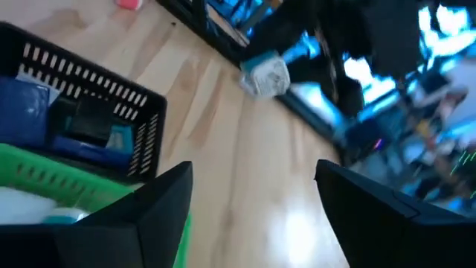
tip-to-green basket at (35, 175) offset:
15.5 centimetres left, 3.4 centimetres down and 5.4 centimetres forward.
